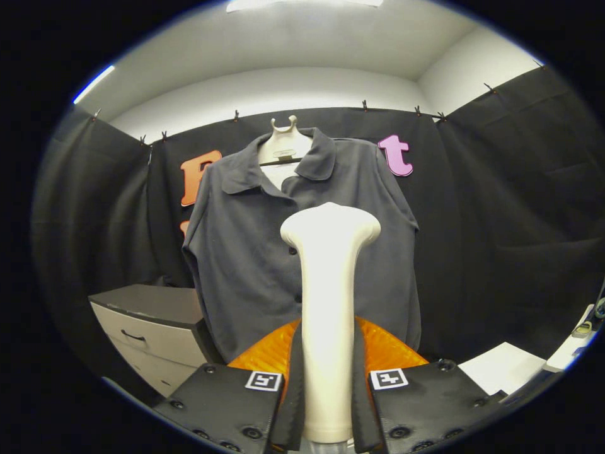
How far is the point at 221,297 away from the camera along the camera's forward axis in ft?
1.208

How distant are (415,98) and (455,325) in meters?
2.183

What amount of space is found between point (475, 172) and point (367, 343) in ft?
4.263

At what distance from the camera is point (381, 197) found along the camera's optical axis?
37.3 centimetres

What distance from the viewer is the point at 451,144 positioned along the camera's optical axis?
38.89 inches

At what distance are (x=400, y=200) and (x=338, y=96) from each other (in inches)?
58.33

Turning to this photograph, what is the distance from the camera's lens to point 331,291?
0.399ft

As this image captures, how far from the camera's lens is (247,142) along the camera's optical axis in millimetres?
1138

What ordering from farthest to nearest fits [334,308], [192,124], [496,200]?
[192,124]
[496,200]
[334,308]

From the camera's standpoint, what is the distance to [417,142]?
1.071m

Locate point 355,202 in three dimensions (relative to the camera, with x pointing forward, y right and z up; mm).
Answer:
(382, 100, 54)

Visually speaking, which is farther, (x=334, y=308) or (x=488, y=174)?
(x=488, y=174)

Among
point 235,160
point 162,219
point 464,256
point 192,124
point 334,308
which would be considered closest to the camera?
point 334,308

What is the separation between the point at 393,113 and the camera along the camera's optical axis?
43.20 inches

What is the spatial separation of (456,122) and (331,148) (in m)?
1.203

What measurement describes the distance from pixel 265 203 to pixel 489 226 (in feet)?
3.792

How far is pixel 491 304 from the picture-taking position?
2.321 feet

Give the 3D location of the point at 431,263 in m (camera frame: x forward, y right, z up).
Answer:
(0.981, 0.719, -0.231)

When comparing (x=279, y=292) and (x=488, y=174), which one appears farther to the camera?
(x=488, y=174)

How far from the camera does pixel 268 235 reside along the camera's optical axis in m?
0.382

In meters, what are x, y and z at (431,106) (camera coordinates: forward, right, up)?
(1.312, 1.133, 1.321)

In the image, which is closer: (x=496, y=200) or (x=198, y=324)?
(x=198, y=324)

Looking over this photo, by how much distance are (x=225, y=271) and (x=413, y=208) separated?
3.355 ft
